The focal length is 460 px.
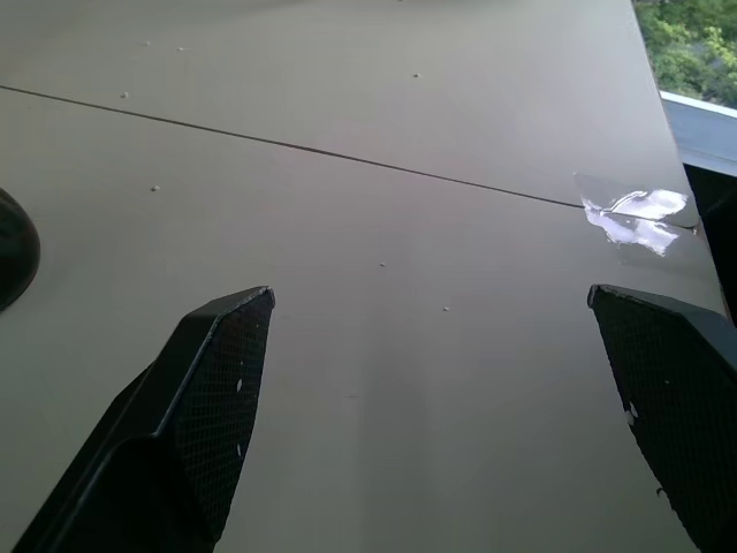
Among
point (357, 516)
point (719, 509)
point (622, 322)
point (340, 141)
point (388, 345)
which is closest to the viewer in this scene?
point (719, 509)

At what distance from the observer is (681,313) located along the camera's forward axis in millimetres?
70

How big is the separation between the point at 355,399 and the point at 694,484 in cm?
9.8

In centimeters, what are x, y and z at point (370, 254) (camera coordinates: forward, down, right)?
(19.2, -0.9, 0.2)

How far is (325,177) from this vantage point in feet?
0.707

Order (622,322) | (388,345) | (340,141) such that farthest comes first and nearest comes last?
(340,141)
(388,345)
(622,322)

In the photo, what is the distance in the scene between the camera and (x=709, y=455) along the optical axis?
64 mm

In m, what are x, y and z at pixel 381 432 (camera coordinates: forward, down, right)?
(0.145, 0.050, 0.005)

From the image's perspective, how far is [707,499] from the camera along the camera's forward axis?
64mm

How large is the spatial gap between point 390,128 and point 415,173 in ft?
0.115

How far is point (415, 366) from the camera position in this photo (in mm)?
162

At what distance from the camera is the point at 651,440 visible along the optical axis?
77 mm

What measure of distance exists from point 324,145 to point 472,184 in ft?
0.254

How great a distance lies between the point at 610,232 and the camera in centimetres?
22.9

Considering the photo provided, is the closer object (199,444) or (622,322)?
(199,444)

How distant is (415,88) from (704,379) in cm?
24.4

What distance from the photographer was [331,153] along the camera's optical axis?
0.227 metres

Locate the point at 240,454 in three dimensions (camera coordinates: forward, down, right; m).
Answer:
(0.078, 0.031, -0.021)

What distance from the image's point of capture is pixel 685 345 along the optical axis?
69mm

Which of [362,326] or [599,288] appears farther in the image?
[362,326]

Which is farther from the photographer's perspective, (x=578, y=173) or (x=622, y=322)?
(x=578, y=173)

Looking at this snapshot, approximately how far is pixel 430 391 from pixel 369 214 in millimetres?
85

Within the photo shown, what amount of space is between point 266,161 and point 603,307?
0.167 m
